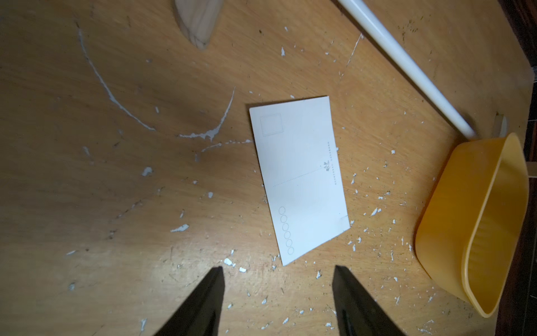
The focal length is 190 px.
| gripper advance needed to reach the yellow tray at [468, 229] | 0.116 m |
| sideways offset of the yellow tray from fingertips | 0.242 m to the right |
